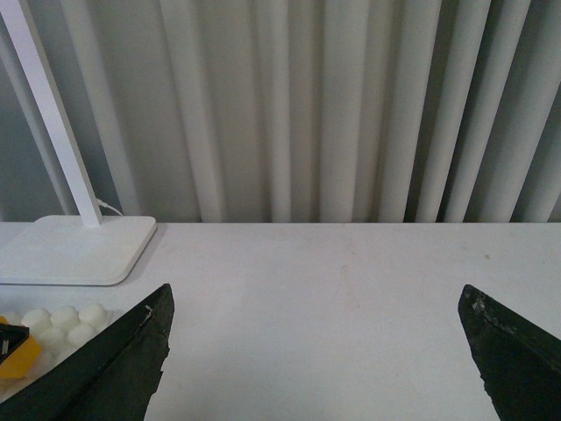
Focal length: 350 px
In tool coordinates, the vertical delta from the gripper's pointing axis to the yellow block at pixel <14, 367> is 0.195 m down.
Aligning the TCP with the yellow block at pixel <14, 367> requires a shift to the left.
